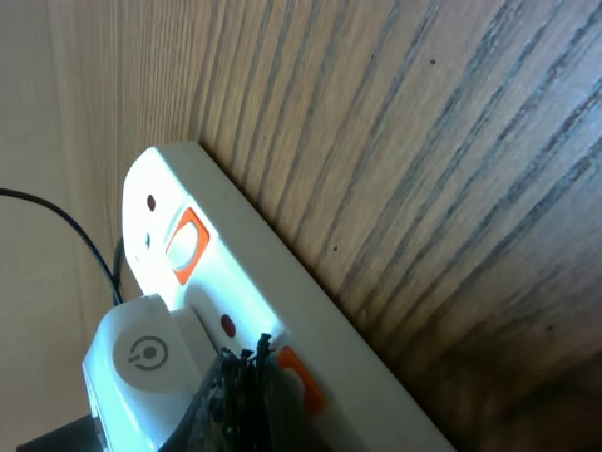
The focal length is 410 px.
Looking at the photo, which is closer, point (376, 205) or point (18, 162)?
point (376, 205)

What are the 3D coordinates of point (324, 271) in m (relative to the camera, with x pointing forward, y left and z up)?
(0.118, -0.006, -0.013)

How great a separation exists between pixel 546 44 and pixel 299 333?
0.076 meters

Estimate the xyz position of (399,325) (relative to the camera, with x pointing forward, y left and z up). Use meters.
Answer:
(0.101, -0.023, -0.024)

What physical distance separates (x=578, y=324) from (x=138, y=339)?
94 millimetres

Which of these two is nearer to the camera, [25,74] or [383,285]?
[383,285]

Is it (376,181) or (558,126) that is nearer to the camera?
(558,126)

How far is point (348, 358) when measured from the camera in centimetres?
10.2

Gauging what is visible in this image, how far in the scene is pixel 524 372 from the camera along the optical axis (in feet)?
0.261

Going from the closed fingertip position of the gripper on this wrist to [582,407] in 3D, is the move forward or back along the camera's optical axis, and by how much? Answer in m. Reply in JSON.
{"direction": "back", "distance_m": 0.021}

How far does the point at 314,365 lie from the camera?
0.098 meters

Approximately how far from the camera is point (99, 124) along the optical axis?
0.275 metres

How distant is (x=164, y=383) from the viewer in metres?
0.097

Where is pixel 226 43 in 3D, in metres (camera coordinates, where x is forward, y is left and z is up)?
(0.130, 0.024, 0.059)

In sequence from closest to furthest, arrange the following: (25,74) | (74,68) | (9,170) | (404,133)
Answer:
(404,133) → (74,68) → (25,74) → (9,170)

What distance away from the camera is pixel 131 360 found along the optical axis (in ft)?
0.324

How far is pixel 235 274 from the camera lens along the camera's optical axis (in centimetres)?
11.6

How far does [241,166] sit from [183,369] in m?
0.069

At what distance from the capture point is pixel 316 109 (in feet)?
0.346

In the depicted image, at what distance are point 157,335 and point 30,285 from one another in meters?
0.510

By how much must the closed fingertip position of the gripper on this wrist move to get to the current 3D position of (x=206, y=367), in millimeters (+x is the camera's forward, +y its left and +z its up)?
(15, 15, -4)

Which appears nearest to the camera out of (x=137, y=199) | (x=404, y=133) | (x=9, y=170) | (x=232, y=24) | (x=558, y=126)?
(x=558, y=126)

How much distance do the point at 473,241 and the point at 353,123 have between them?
3.8 cm

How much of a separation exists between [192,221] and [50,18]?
0.998 ft

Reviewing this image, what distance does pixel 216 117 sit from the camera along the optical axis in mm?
145

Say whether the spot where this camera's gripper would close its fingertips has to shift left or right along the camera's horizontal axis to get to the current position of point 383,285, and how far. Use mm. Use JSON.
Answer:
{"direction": "right", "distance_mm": 30}

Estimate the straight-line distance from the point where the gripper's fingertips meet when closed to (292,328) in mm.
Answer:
15
